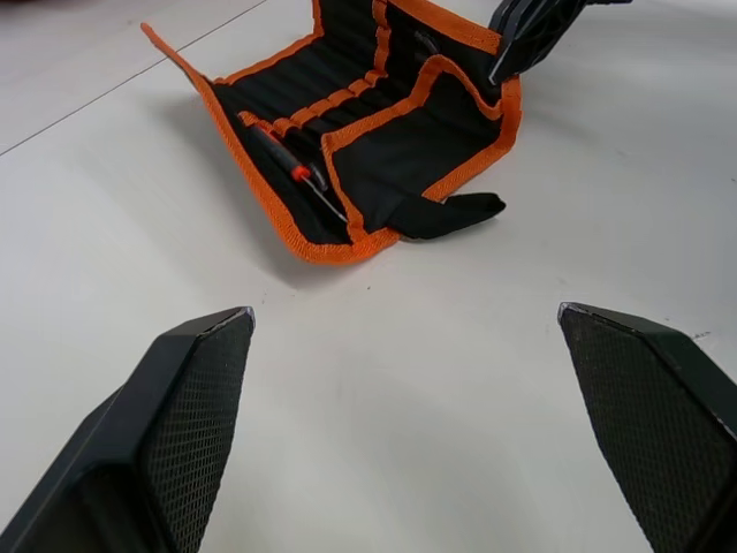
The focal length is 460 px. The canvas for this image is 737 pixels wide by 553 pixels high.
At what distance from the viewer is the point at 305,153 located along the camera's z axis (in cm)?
24.0

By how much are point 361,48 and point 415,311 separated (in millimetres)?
183

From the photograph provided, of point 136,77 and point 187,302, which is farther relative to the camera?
point 136,77

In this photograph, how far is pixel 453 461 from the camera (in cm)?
14.1

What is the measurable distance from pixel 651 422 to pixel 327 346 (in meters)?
0.118

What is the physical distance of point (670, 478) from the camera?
0.066 metres

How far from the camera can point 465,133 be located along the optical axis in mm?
247

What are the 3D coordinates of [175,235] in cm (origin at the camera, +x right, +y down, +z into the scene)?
(-8.6, -1.8, 20.2)

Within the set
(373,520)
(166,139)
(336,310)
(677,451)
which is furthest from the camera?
(166,139)

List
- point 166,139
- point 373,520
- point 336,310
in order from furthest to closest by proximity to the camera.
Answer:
1. point 166,139
2. point 336,310
3. point 373,520

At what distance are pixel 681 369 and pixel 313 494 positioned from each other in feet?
0.349

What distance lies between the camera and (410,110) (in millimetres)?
259

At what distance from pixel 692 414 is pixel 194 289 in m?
0.170

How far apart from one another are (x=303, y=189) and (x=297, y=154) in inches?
1.42

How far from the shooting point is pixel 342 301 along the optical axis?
18.4 centimetres

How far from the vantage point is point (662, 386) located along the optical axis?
6.8cm

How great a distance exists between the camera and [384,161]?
0.232 m

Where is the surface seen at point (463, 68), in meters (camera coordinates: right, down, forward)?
(0.051, -0.110, 0.241)

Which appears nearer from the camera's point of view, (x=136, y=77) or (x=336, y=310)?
(x=336, y=310)

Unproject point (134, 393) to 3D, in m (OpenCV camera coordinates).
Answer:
(-0.033, 0.016, 0.063)

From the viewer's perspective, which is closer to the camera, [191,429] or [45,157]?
[191,429]

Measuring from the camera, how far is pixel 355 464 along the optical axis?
0.143m

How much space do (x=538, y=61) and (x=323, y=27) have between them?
0.463 feet
